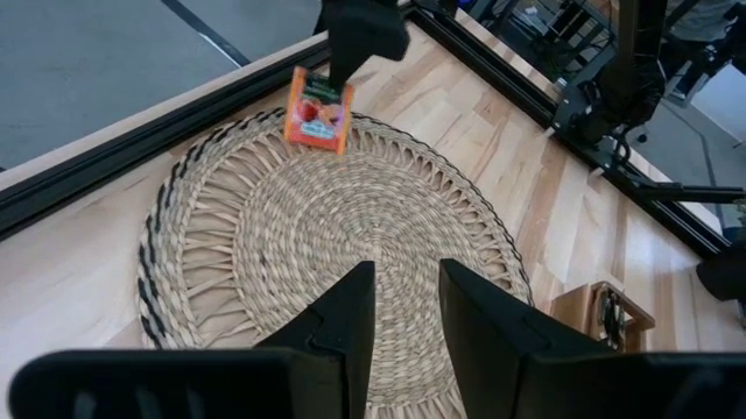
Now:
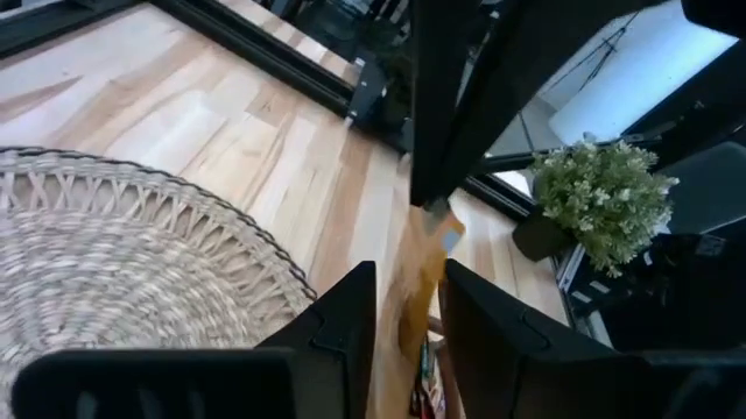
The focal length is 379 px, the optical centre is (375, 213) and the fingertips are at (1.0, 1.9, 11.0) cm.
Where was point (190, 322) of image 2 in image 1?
[443, 247]
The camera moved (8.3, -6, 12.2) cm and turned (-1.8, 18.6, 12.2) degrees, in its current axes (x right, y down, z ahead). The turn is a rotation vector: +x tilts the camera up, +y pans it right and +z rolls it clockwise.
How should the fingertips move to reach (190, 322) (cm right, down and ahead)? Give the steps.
In image 1: (443, 247)
Lens distortion: small
Without the rotation = (443, 247) rotated by (1.8, -18.6, -12.2) degrees = (324, 233)
Shift in x = 324 − 190 = 134 px
Pixels from centre = 324 − 375 = -51 px
Depth = (focal length × move right − pixels from centre × move ahead) / shift = (379 × 8.3 − (-51) × 12.2) / 134 = (3145.7 − (-622.2)) / 134 = 3767.9 / 134 = 28.1 cm
Right of the camera = (x − centre x) × depth / focal length = (190 − 375) × 28.1 / 379 = -13.7 cm
Down from the camera = (y − centre y) × depth / focal length = (322 − 213) × 28.1 / 379 = 8.1 cm
Offset = (right, down, depth) − fingertips = (-13.7, 8.1, 28.1) − (1.0, 1.9, 11.0) = (-14.7, 6.2, 17.1) cm
Between the fingers? no
